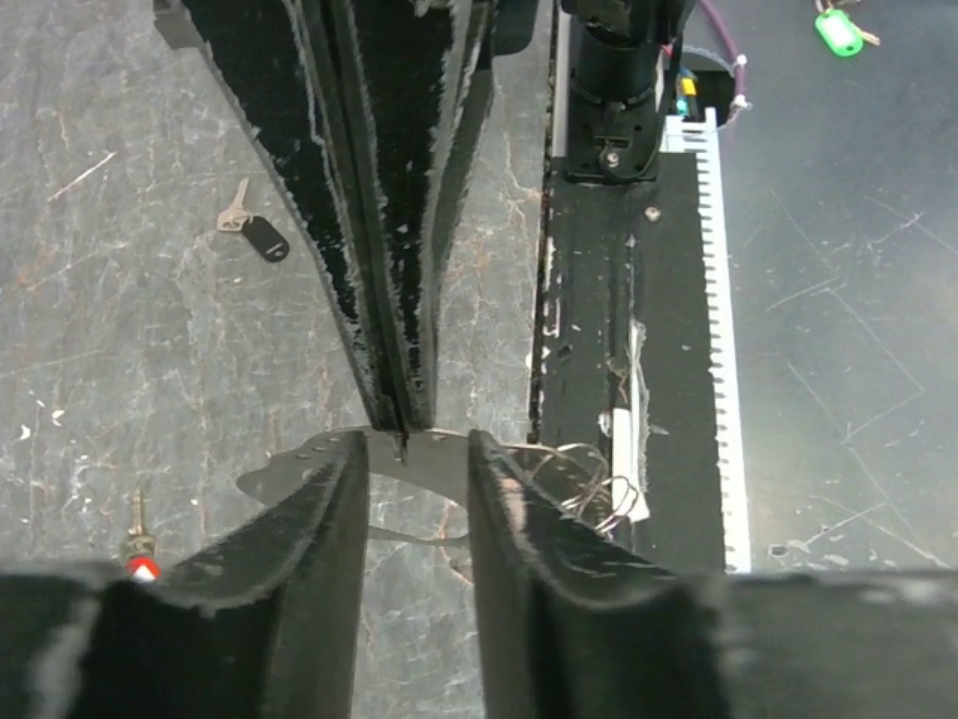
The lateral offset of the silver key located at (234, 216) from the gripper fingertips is 6 in left.
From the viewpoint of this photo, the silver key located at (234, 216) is 20 in away.
